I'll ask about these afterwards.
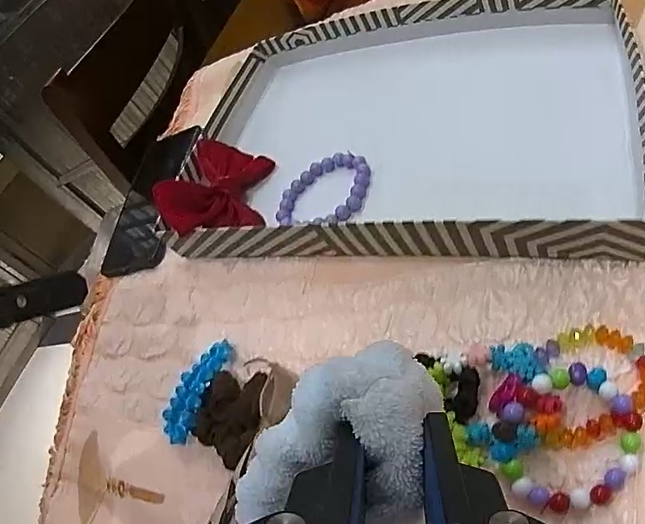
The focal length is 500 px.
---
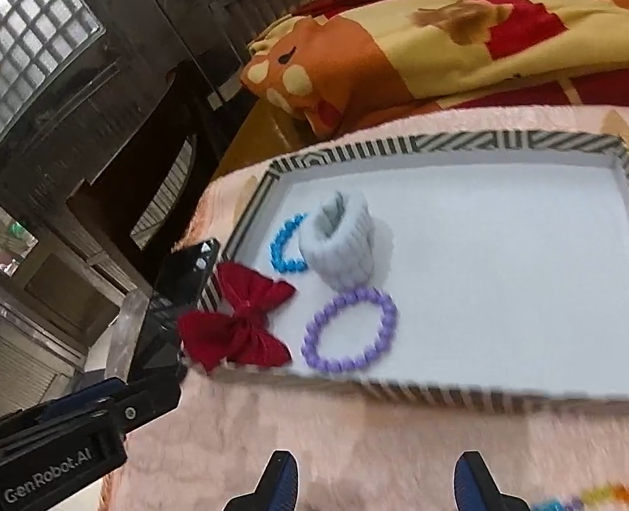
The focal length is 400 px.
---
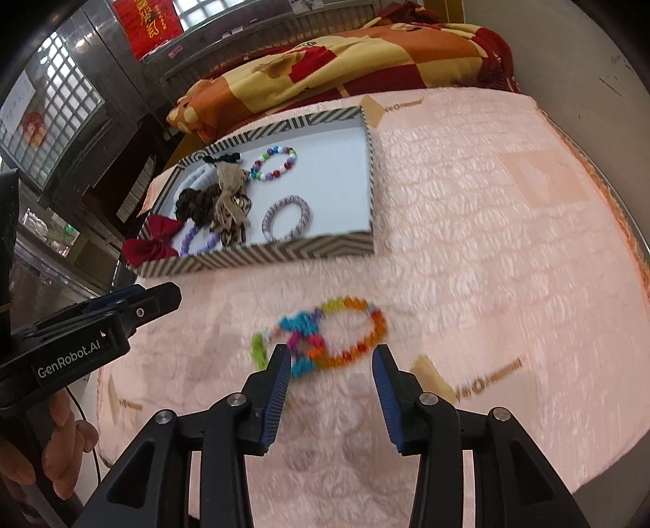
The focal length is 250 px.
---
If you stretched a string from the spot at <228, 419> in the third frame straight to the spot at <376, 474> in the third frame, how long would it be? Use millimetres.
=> 138 millimetres
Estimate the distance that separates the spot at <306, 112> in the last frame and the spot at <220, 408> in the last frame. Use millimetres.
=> 402 millimetres
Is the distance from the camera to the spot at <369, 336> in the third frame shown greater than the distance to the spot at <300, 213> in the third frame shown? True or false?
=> false
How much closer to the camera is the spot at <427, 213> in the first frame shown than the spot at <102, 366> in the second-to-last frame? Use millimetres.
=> 1522 millimetres
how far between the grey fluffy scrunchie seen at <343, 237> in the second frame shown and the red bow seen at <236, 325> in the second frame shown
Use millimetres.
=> 101 millimetres
